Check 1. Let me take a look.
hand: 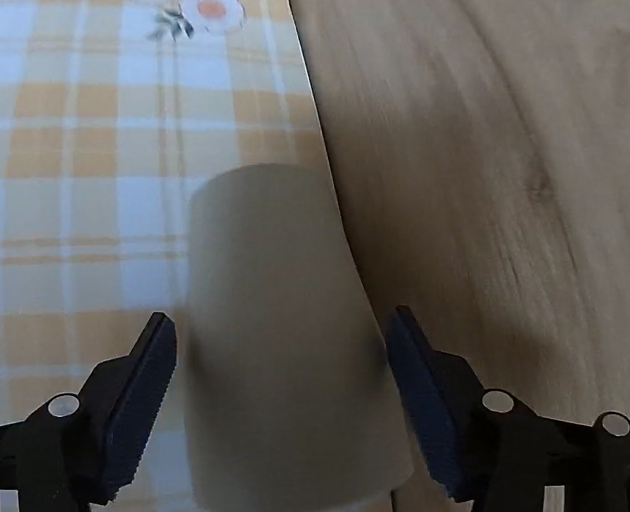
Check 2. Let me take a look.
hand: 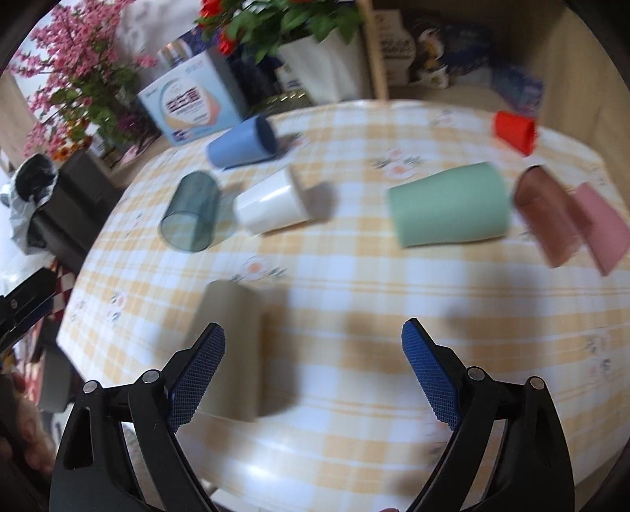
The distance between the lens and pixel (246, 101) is 58.8 centimeters.
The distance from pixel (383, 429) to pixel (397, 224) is 16.3 centimeters.
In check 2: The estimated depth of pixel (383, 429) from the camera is 14.6 centimeters.
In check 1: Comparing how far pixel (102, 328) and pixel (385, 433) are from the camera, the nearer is pixel (385, 433).
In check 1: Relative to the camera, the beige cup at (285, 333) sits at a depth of 11.1 centimeters.
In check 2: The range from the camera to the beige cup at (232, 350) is 15.9 centimeters.
